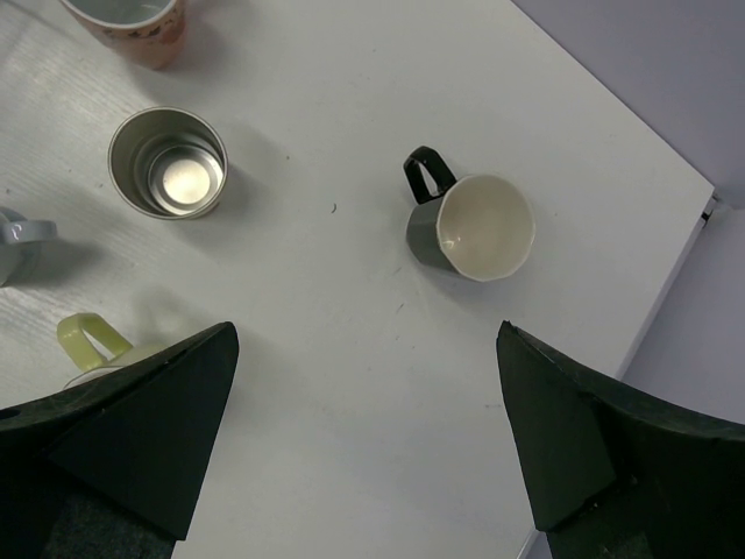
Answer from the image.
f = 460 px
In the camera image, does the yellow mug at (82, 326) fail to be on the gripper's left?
No.
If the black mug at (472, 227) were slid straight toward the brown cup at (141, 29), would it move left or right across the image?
Left.
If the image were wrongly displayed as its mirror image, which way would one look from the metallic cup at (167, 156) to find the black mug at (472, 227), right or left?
Left.
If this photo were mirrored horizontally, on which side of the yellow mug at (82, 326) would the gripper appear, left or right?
Left.
